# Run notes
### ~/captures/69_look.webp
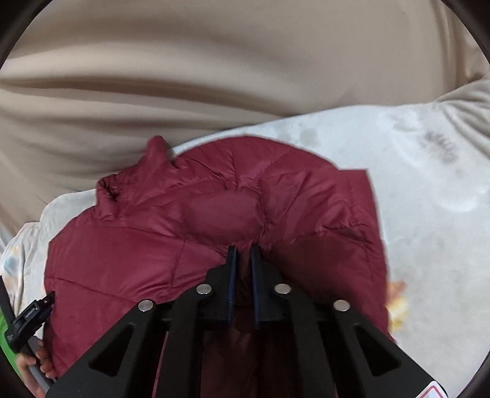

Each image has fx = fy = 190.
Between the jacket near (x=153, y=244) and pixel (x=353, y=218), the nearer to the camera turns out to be pixel (x=353, y=218).
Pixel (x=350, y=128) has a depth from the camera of 197 millimetres.
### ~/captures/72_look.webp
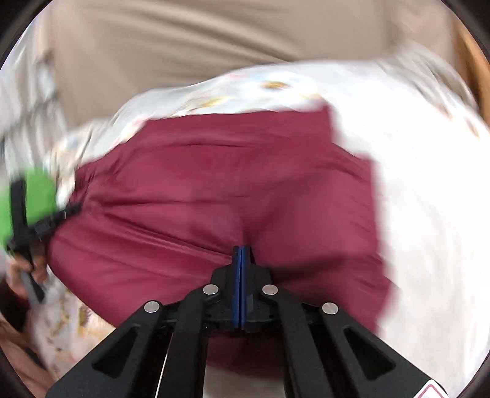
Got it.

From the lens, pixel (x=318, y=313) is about 64 millimetres away.
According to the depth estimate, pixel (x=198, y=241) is 141 millimetres from the camera.
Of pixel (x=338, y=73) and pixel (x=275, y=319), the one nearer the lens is pixel (x=275, y=319).
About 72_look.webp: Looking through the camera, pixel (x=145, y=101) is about 568 millimetres away.
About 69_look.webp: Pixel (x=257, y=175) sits 175 millimetres from the camera.
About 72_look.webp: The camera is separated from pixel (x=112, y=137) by 570 millimetres.
